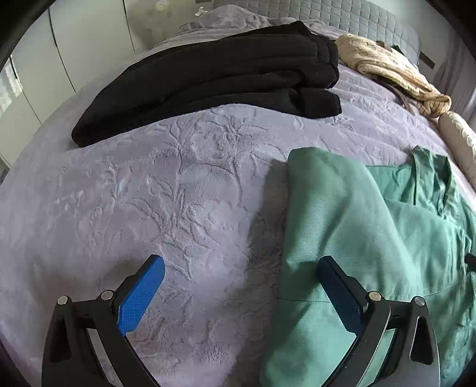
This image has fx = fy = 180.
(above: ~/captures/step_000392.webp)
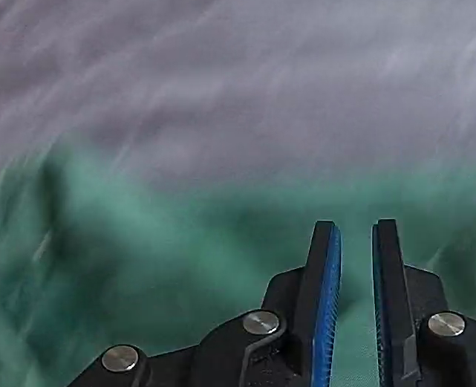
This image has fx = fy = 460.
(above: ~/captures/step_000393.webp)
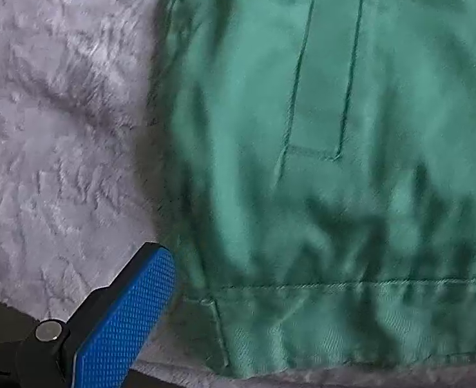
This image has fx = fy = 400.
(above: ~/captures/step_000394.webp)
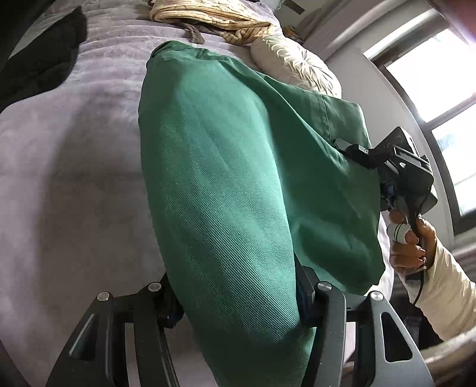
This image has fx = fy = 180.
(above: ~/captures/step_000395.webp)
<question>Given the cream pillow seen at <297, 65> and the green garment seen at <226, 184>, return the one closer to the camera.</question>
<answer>The green garment.</answer>
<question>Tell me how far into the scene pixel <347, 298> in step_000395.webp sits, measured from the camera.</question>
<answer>6.7 centimetres.</answer>
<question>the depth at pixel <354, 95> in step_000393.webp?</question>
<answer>21.5 centimetres.</answer>
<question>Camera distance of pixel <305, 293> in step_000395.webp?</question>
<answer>7.5 centimetres.</answer>
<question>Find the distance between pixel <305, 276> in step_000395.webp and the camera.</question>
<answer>8.6 centimetres.</answer>
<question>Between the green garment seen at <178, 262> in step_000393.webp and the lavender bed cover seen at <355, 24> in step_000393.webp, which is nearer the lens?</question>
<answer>The green garment.</answer>
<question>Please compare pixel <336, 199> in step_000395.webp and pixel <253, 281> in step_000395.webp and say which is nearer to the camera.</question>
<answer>Pixel <253, 281> in step_000395.webp.</answer>
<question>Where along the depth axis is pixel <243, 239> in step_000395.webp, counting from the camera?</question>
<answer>7.6 centimetres.</answer>
